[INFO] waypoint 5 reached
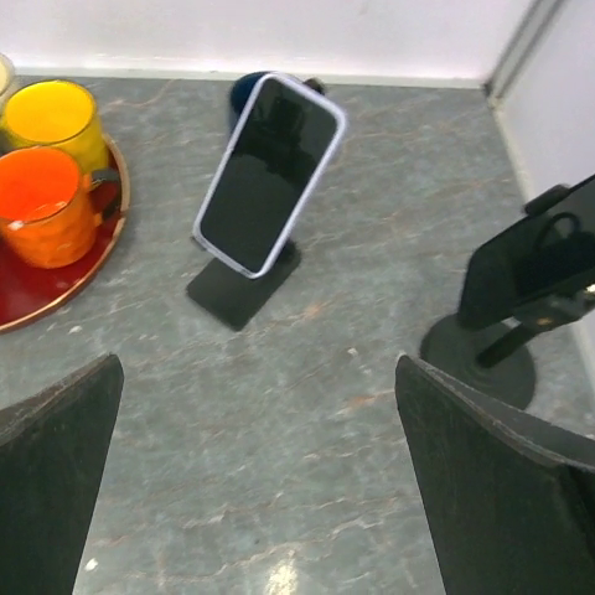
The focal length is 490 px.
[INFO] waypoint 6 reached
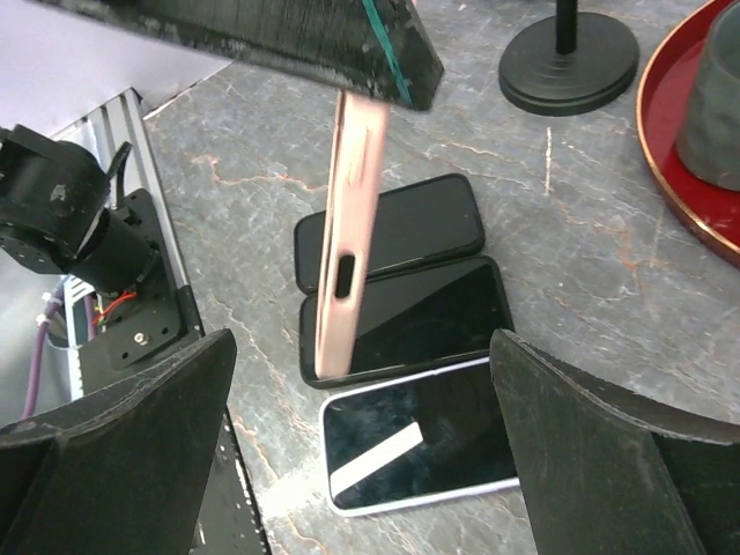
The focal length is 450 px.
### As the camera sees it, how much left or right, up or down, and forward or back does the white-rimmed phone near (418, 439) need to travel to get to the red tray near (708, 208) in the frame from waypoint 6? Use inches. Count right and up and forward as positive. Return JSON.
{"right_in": 7.6, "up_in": 5.7, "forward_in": 0.7}

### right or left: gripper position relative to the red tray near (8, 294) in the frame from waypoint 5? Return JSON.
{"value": "right"}

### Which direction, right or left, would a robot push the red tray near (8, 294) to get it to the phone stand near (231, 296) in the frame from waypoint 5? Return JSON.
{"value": "right"}

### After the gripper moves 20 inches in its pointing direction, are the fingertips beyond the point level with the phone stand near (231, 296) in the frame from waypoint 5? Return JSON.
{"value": true}

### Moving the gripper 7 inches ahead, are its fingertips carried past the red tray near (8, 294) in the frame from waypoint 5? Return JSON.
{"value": false}

